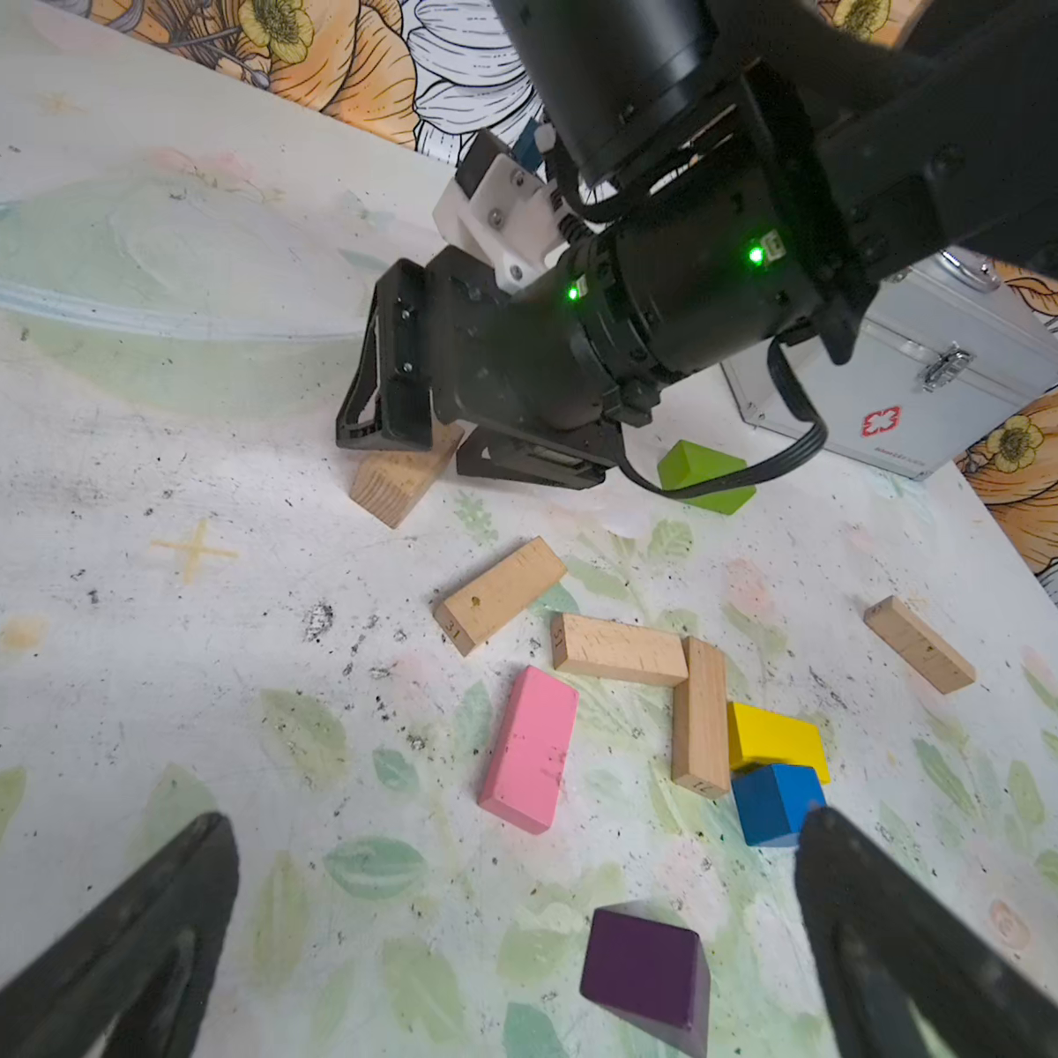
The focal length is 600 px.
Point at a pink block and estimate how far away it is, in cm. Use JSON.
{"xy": [530, 750], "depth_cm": 25.5}
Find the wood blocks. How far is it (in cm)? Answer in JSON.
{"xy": [620, 649], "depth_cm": 30.9}
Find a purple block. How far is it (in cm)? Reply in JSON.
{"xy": [649, 975], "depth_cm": 22.1}
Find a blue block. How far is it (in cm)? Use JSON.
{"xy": [777, 805], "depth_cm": 28.2}
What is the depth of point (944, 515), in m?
0.616
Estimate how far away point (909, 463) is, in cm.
60.5
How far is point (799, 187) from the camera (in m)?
0.163
